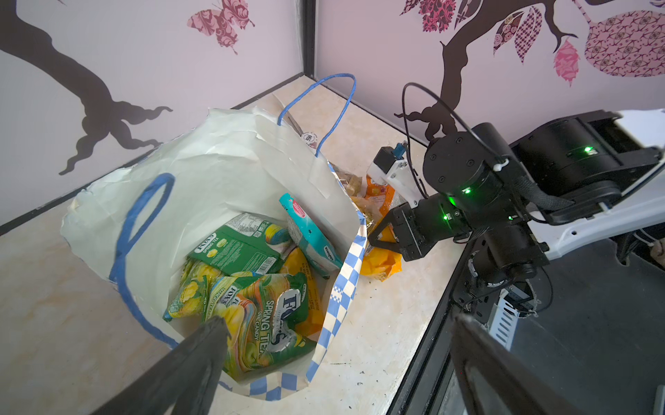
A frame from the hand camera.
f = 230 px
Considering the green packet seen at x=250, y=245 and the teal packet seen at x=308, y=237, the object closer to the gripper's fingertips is the teal packet.
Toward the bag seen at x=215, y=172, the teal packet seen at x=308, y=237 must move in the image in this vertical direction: up.
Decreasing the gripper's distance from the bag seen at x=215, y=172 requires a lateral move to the left.
